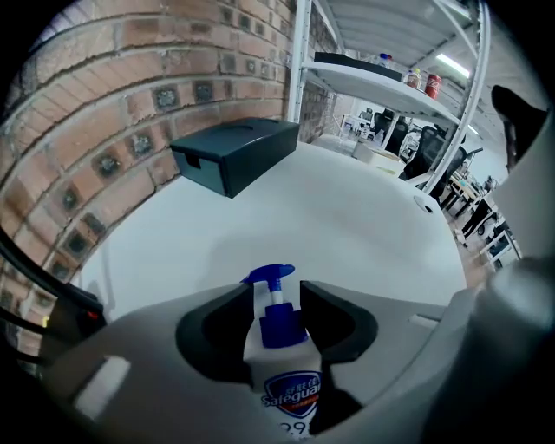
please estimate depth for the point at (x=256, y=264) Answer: 5.0in
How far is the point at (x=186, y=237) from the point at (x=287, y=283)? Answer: 5.1in
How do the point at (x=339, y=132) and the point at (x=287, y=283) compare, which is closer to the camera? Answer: The point at (x=287, y=283)
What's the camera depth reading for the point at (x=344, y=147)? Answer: 33.6in
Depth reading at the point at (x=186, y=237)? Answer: 5.5in
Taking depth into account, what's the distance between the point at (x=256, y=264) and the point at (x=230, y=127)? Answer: 10.3in
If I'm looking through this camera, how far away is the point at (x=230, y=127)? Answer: 8.8in
